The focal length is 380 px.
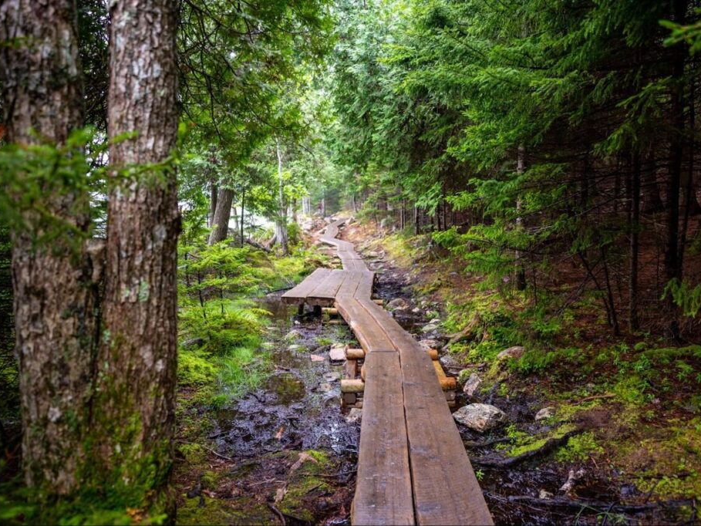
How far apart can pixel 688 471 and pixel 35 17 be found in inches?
237

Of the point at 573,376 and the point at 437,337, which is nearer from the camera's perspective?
the point at 573,376

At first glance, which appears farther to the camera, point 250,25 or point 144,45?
point 250,25

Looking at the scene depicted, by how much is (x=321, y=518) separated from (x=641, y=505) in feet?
9.17

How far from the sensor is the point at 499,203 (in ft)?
19.2

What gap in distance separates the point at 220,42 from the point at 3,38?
137 inches

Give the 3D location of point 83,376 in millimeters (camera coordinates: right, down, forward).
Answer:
(-1690, 722, 2476)

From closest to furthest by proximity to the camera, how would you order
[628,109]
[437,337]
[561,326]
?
[628,109] → [561,326] → [437,337]

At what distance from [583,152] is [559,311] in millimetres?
2422

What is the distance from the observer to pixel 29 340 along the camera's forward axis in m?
2.35

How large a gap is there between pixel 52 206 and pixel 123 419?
1.41 m

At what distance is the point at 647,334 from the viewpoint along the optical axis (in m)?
5.62

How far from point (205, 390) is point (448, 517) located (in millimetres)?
4403

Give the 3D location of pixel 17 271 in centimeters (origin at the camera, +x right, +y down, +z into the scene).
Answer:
(-196, 5, 231)

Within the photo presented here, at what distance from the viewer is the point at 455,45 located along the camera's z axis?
19.9 ft

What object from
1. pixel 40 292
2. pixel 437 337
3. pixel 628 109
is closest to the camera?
pixel 40 292

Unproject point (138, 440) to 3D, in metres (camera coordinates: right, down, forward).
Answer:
(-1.42, 1.19, 2.60)

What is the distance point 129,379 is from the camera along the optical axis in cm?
258

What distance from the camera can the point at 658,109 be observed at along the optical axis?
3.89 m

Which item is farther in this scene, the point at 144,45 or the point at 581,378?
the point at 581,378

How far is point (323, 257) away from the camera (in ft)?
67.1

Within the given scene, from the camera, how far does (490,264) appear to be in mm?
5832

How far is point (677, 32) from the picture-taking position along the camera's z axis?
178 cm
